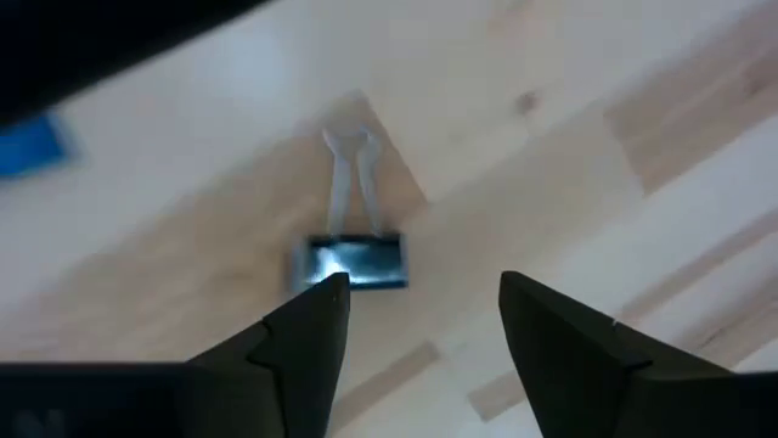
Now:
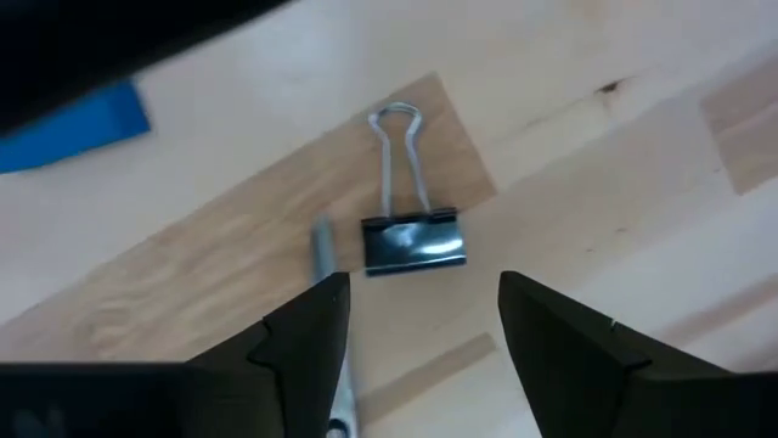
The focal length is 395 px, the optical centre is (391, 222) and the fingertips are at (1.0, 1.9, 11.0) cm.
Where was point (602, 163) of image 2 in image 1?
[524, 174]
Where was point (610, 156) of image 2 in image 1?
[531, 167]
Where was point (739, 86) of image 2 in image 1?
[639, 99]
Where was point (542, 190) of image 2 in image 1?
[471, 203]
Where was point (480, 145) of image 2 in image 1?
[409, 158]
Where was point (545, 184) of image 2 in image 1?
[473, 197]
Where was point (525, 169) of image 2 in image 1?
[454, 182]
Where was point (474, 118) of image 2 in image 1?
[402, 131]
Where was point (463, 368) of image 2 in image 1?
[410, 380]
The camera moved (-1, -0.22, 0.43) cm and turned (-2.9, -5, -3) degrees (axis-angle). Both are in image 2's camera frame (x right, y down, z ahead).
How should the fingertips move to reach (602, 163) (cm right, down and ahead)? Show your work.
Match in image 1: (524, 174)
Lens distortion: small
With the camera's turn undone = (524, 174) rotated by (2.9, 5, 3) degrees = (568, 160)
Shift in x = 568 - 602 = -34 px
Pixels from centre = 568 - 391 = 177 px
Depth = (focal length * move right - pixels from centre * move ahead) / shift = (395 * (-1) - 177 * 0.43) / (-34) = (-395 - 76.11) / (-34) = -471.11 / (-34) = 13.9 cm
Right of the camera = (x - centre x) * depth / focal length = (602 - 391) * 13.9 / 395 = 7.4 cm
Down from the camera = (y - centre y) * depth / focal length = (163 - 222) * 13.9 / 395 = -2.1 cm
Offset = (right, down, depth) - fingertips = (7.4, -2.1, 13.9) - (1.0, 1.9, 11.0) = (6.4, -4.0, 2.9) cm
If I closed now, would that point be between the fingertips? no
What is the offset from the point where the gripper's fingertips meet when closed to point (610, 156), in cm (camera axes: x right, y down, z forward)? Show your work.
Match in image 1: (531, 167)
Lens distortion: small
With the camera's turn undone = (531, 167) rotated by (2.9, 5, 3) degrees = (576, 153)
Shift in x = 576 - 610 = -34 px
Pixels from centre = 576 - 391 = 185 px
Depth = (focal length * move right - pixels from centre * move ahead) / shift = (395 * (-1) - 185 * 0.43) / (-34) = (-395 - 79.55) / (-34) = -474.55 / (-34) = 14.0 cm
Right of the camera = (x - centre x) * depth / focal length = (610 - 391) * 14.0 / 395 = 7.8 cm
Down from the camera = (y - centre y) * depth / focal length = (156 - 222) * 14.0 / 395 = -2.3 cm
Offset = (right, down, depth) - fingertips = (7.8, -2.3, 14.0) - (1.0, 1.9, 11.0) = (6.8, -4.2, 3.0) cm
If I closed now, would that point be between the fingertips? no
